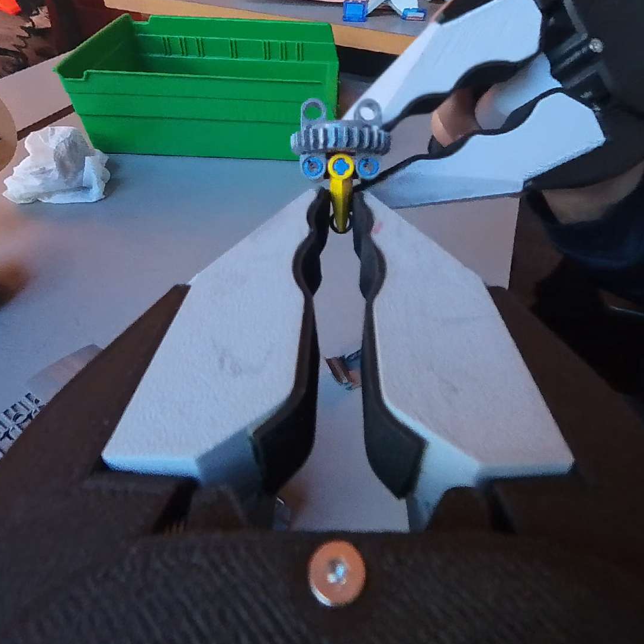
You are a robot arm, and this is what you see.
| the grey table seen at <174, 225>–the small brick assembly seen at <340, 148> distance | 364 mm. |
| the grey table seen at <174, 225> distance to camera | 460 mm. |
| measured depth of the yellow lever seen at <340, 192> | 137 mm. |
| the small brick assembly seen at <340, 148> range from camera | 131 mm. |
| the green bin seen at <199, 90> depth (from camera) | 475 mm. |
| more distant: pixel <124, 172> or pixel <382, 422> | Pixel <124, 172>. |
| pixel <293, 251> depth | 103 mm. |
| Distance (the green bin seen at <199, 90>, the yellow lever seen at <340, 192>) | 420 mm. |
